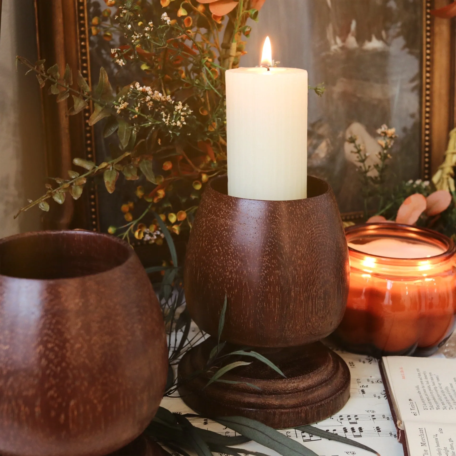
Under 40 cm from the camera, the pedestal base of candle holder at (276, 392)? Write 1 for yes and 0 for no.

0

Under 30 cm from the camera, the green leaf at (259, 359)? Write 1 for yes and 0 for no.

0

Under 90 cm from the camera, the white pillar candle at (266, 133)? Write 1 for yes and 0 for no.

1

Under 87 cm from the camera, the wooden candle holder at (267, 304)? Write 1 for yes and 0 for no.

1

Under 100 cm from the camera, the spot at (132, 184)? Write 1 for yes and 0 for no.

1

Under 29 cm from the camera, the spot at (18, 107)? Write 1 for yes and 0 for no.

0

